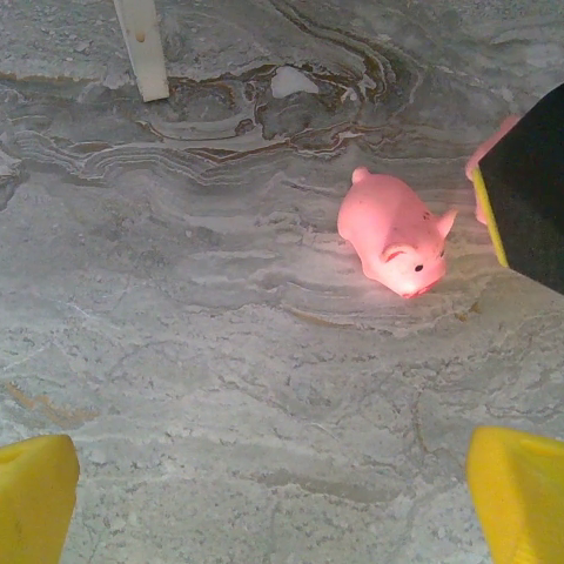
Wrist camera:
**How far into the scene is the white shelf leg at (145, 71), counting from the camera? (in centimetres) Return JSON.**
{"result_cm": 18.2}

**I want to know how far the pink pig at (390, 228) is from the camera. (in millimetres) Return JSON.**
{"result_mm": 161}

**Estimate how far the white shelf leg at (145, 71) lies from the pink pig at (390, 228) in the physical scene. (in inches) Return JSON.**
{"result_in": 4.5}

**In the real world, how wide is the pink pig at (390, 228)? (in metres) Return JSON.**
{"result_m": 0.042}

